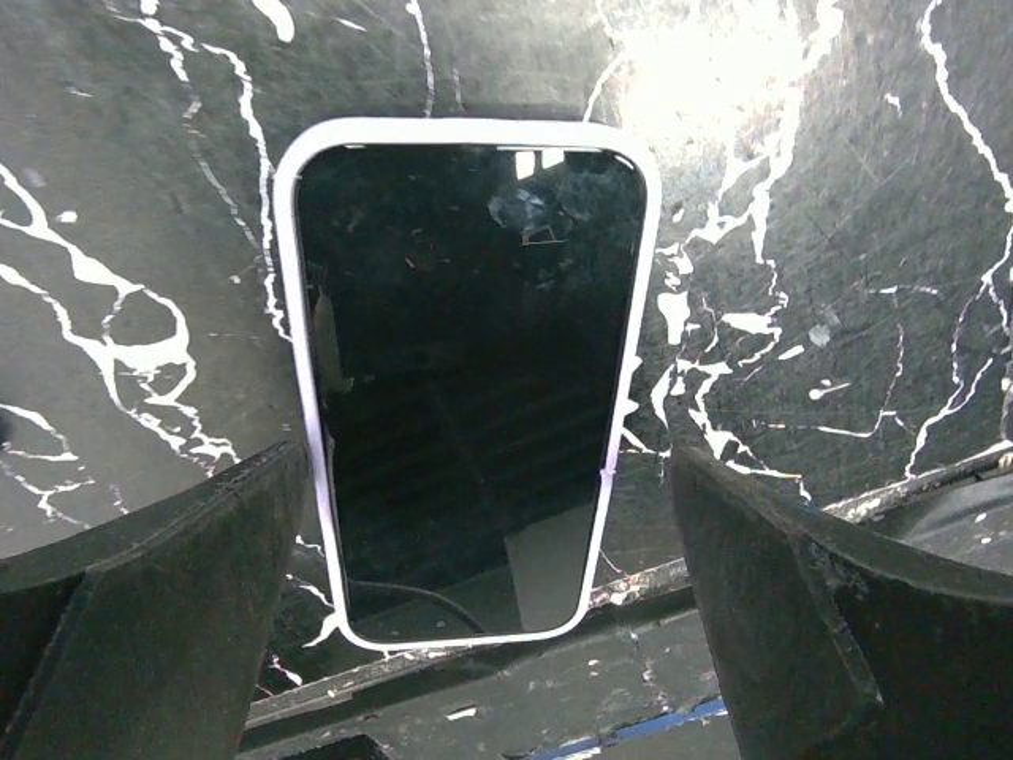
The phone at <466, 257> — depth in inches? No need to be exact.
5 inches
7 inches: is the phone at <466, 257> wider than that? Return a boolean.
false
